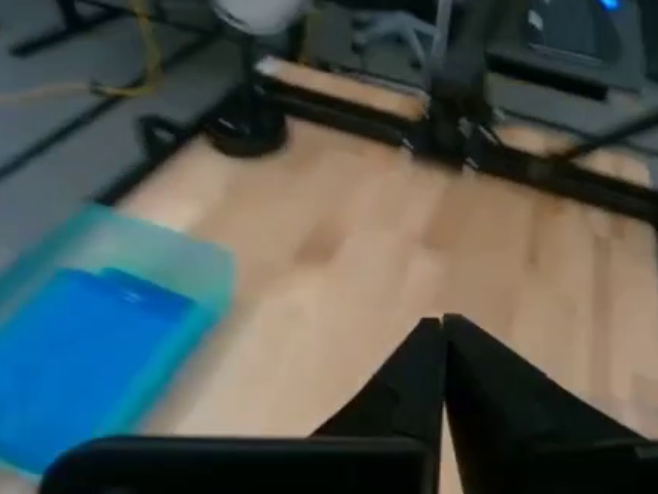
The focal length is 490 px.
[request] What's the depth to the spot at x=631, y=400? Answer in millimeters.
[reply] Roughly 504 mm.
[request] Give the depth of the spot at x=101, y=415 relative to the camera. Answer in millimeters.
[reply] That's 447 mm.
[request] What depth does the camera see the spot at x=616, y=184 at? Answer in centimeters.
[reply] 74.9 cm, roughly.
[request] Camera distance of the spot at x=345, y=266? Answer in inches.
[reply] Maybe 25.0 in.
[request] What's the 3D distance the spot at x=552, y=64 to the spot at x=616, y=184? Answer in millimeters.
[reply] ~350 mm
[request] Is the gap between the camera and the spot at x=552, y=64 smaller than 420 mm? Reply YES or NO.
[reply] NO.
